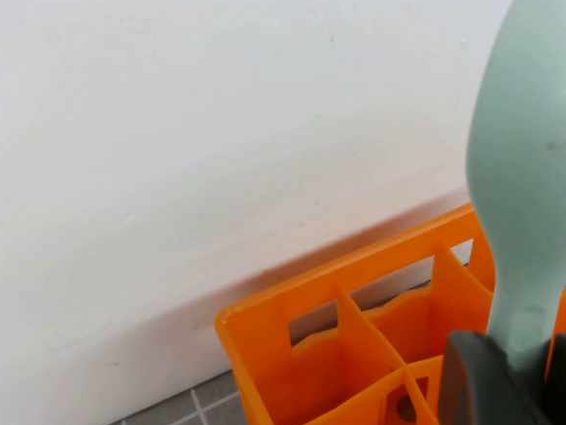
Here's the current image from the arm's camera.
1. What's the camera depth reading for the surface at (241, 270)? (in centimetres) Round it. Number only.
38
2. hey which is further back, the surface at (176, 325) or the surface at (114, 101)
surface at (176, 325)
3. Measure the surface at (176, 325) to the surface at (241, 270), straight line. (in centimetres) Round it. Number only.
6
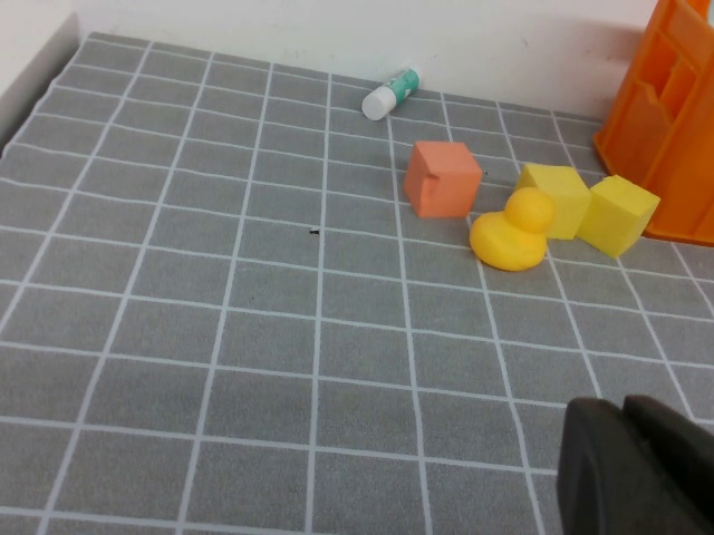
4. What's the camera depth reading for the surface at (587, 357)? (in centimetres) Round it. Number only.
38
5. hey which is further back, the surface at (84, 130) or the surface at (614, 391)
surface at (84, 130)
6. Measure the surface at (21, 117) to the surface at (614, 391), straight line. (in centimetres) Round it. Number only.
43
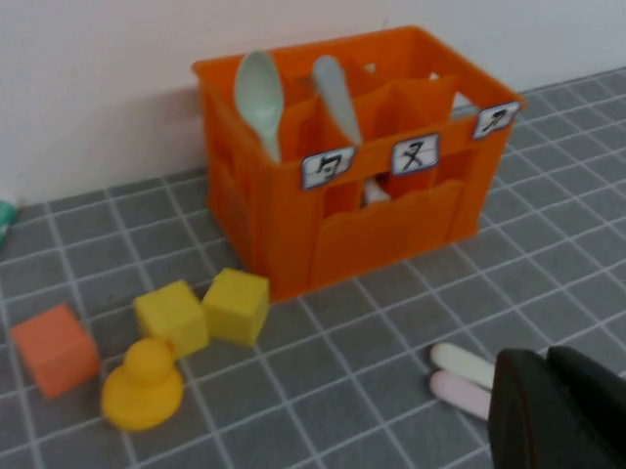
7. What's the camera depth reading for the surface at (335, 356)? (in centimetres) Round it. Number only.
42
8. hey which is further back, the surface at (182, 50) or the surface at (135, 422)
surface at (182, 50)
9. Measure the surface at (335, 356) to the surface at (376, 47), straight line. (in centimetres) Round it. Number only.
26
